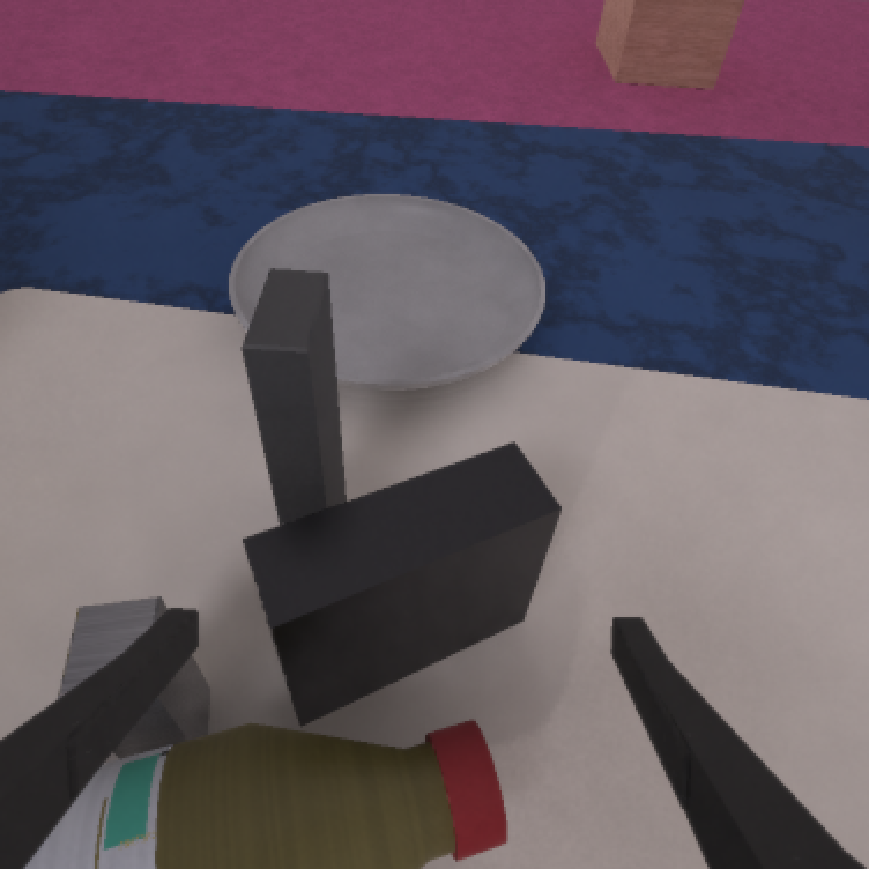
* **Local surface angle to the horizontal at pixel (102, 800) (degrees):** 30°
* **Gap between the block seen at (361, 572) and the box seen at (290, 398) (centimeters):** 1.4 cm
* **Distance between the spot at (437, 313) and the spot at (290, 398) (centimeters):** 18.8 cm
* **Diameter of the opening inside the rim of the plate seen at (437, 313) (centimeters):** 15.8 cm
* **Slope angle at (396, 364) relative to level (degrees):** 0°
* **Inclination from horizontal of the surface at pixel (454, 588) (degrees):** 90°
